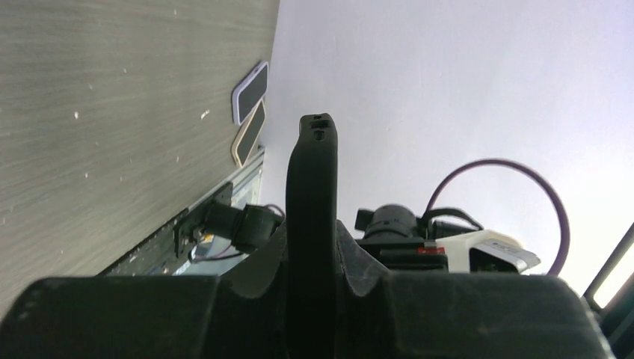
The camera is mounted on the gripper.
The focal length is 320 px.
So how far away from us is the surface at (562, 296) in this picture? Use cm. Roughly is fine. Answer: 3 centimetres.
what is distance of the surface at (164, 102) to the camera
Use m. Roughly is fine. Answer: 0.41 metres.
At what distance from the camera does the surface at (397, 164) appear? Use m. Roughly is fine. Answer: 0.81 metres.
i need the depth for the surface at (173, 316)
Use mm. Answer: 32 millimetres.
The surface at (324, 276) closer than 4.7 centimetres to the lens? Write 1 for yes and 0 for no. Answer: 0
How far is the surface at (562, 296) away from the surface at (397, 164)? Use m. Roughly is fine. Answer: 0.80 metres.
